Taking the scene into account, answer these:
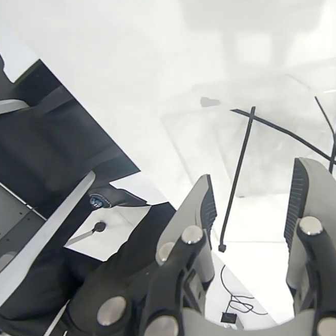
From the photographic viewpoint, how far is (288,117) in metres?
0.122

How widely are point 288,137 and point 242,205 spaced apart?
0.074 meters

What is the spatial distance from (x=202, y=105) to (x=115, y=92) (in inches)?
2.34

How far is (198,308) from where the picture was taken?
0.074 metres

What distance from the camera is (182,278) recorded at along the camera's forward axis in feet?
0.242

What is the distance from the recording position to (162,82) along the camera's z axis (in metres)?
0.151

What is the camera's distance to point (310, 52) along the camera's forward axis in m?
0.099

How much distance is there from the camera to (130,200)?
804 mm

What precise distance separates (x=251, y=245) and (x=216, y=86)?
0.151 metres

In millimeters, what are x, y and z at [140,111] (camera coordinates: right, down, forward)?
(-15, -38, 172)

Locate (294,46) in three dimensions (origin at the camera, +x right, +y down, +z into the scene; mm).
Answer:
(62, -62, 101)

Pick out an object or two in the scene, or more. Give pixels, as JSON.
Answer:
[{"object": "black zip tie", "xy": [237, 180]}]

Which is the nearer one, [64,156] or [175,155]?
[175,155]

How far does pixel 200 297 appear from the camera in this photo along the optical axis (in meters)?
0.078

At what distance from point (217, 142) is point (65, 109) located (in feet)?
1.762

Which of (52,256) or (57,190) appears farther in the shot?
(52,256)

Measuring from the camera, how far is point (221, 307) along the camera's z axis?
1.731m

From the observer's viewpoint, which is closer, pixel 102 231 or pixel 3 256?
pixel 3 256
